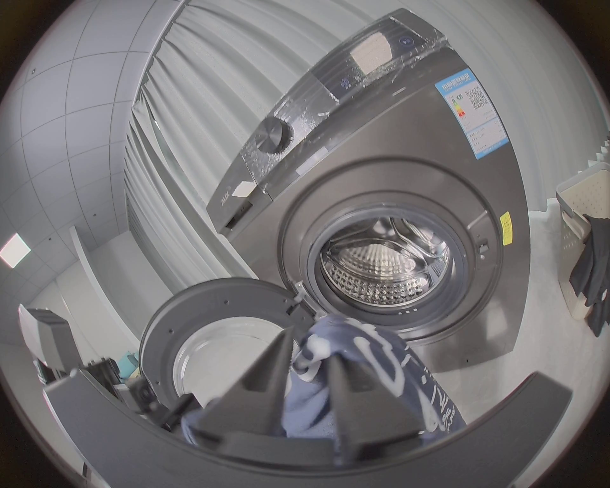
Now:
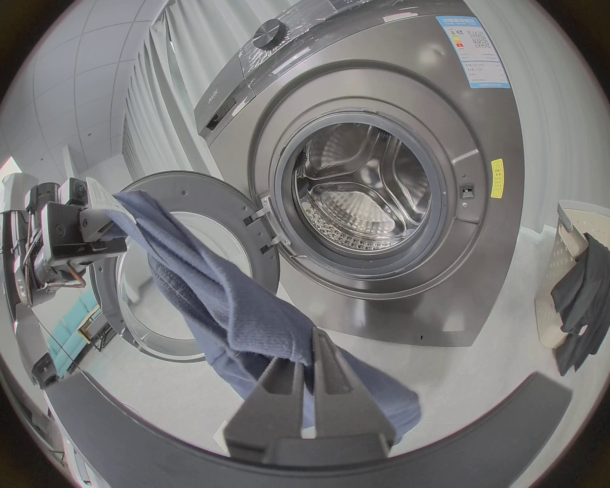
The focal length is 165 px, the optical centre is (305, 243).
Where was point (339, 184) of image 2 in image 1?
[355, 242]
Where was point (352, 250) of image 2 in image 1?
[387, 306]
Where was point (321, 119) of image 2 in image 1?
[344, 217]
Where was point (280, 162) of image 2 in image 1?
[310, 255]
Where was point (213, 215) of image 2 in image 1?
[259, 315]
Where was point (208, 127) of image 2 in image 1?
[227, 226]
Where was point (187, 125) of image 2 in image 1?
[191, 203]
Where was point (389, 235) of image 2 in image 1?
[412, 273]
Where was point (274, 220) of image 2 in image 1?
[310, 300]
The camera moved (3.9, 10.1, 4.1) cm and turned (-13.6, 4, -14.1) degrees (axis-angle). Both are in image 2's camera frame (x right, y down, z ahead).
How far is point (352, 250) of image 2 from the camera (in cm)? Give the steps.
Match in image 1: (387, 306)
Lens distortion: too large to triangulate
Estimated depth ≈ 42.2 cm
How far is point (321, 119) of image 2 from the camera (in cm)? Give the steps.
Match in image 1: (344, 217)
Lens distortion: too large to triangulate
Estimated depth ≈ 22.0 cm
